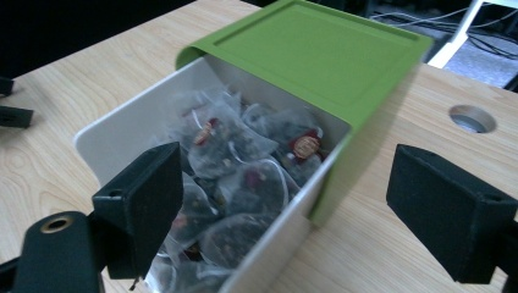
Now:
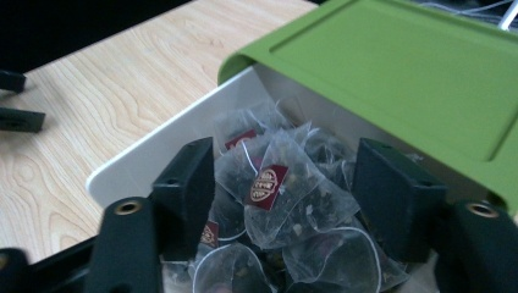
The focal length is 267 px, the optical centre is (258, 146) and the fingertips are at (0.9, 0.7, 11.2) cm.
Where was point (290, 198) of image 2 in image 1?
[219, 138]
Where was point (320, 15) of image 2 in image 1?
[259, 16]
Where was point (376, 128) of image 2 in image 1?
[287, 93]
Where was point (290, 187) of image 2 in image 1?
[219, 131]
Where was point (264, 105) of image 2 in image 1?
[218, 89]
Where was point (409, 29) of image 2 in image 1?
[325, 27]
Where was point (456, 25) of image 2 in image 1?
[359, 23]
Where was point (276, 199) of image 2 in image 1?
[208, 138]
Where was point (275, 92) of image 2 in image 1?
[225, 78]
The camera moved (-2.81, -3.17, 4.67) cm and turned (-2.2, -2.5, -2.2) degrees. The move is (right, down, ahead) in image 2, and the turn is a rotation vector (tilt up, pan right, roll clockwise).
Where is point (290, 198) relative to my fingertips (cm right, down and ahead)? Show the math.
Match in image 1: (219, 138)
Lens distortion: small
With the camera's turn undone = (219, 138) rotated by (2.2, 2.5, 2.2) degrees = (231, 127)
Shift in y = 127 − 198 = -71 px
Pixels from centre = 127 − 146 = -19 px
Depth = (focal length × move down − pixels from centre × move ahead) / shift = (267 × (-3.17) − (-19) × 4.67) / (-71) = (-846.39 − (-88.73)) / (-71) = -757.66 / (-71) = 10.7 cm
Right of the camera = (x − centre x) × depth / focal length = (290 − 258) × 10.7 / 267 = 1.3 cm
Down from the camera = (y − centre y) × depth / focal length = (198 − 146) × 10.7 / 267 = 2.1 cm
Offset = (right, down, depth) − fingertips = (1.3, 2.1, 10.7) − (0.9, 0.7, 11.2) = (0.4, 1.4, -0.5) cm
If I closed now, would that point be between the fingertips? maybe
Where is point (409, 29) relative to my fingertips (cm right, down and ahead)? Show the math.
Match in image 1: (325, 27)
Lens distortion: small
With the camera's turn undone = (325, 27) rotated by (2.2, 2.5, 2.2) degrees = (344, 16)
Shift in x = 344 − 409 = -65 px
Pixels from centre = 344 − 258 = 86 px
Depth = (focal length × move right − pixels from centre × move ahead) / shift = (267 × (-2.81) − 86 × 4.67) / (-65) = (-750.27 − 401.62) / (-65) = -1151.89 / (-65) = 17.7 cm
Right of the camera ≈ 10.2 cm
Down from the camera ≈ -7.8 cm
Offset = (right, down, depth) − fingertips = (10.2, -7.8, 17.7) − (0.9, 0.7, 11.2) = (9.3, -8.5, 6.5) cm
If I closed now, would that point be between the fingertips? no
